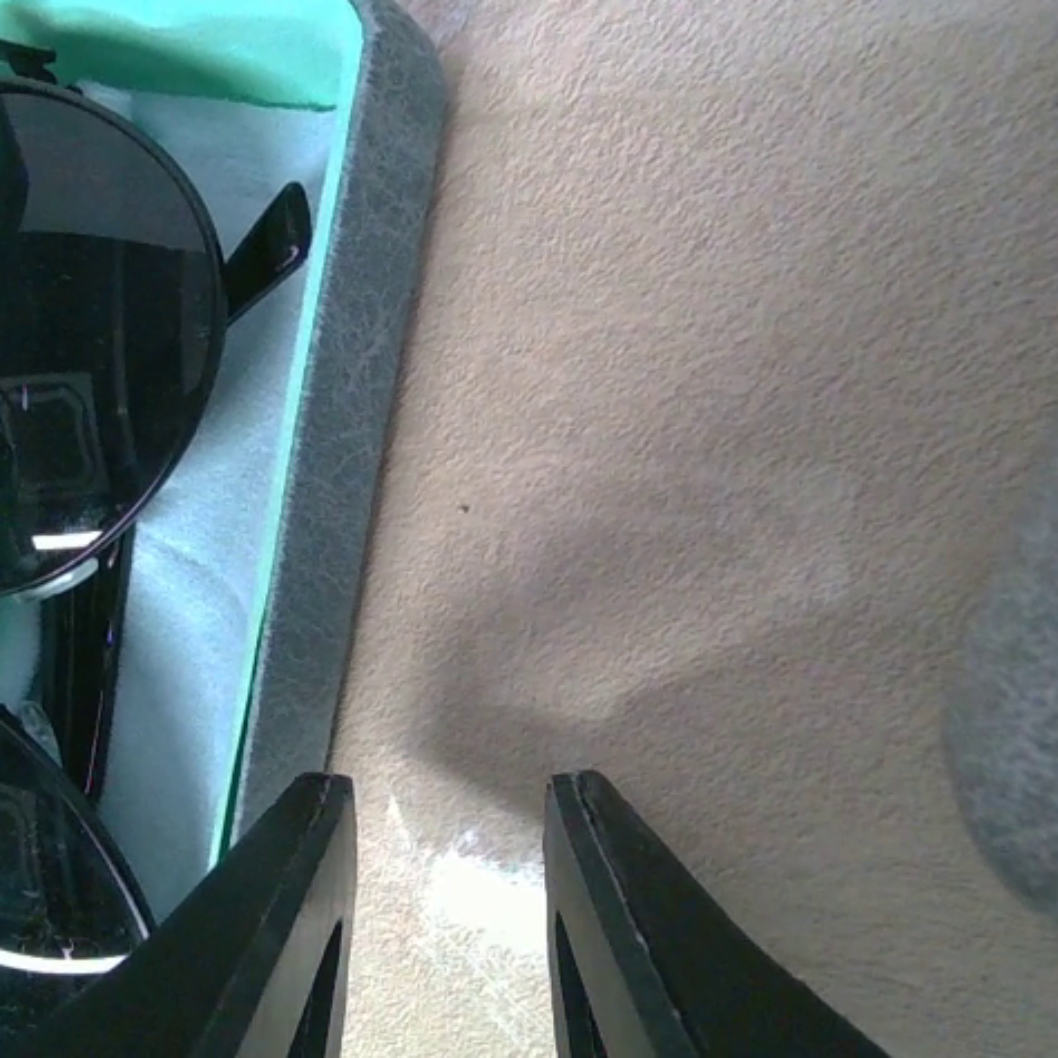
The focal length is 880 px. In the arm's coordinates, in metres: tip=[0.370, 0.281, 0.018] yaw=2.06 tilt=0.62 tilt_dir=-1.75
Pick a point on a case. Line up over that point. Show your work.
Case: at (324, 77)
Where the gripper would land: (485, 797)
Gap right in the image ≈ -0.014 m
Gap up in the image ≈ 0.081 m
Image right, in the arm's axes = (cos(yaw), sin(yaw)) = (cos(2.06), sin(2.06)) = (-0.470, 0.883)
Image up, in the arm's axes = (-sin(yaw), cos(yaw)) = (-0.883, -0.470)
Move = gap right × image right + gap up × image up = -0.014 × (-0.470, 0.883) + 0.081 × (-0.883, -0.470) = (-0.065, -0.050) m
Target = tip + move = (0.370, 0.281) + (-0.065, -0.050) = (0.305, 0.231) m
Length of the move = √((-0.065)² + (-0.050)²) = 0.082 m
Lined up before the move (within 0.02 m)? 0.082 ≥ 0.02, so no
